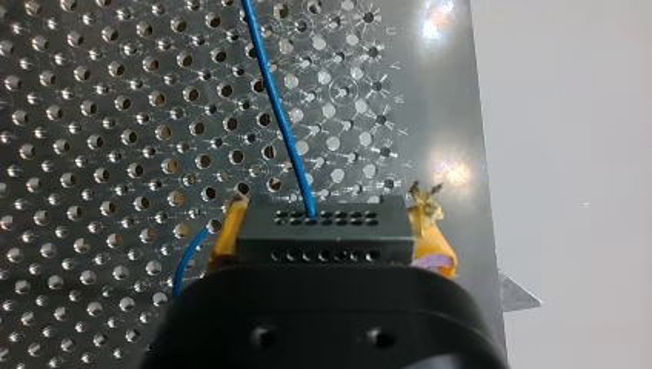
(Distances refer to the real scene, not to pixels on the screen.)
est. distance point (548, 331) to point (472, 285) - 7 centimetres.
3D dist point (63, 323) to point (577, 309) - 35 centimetres.
point (577, 309) camera depth - 33 centimetres.
point (482, 65) distance from point (62, 19) - 26 centimetres.
depth reading for point (62, 19) - 27 centimetres.
viewer distance to point (482, 65) - 31 centimetres.
camera-to-point (525, 96) distance - 31 centimetres.
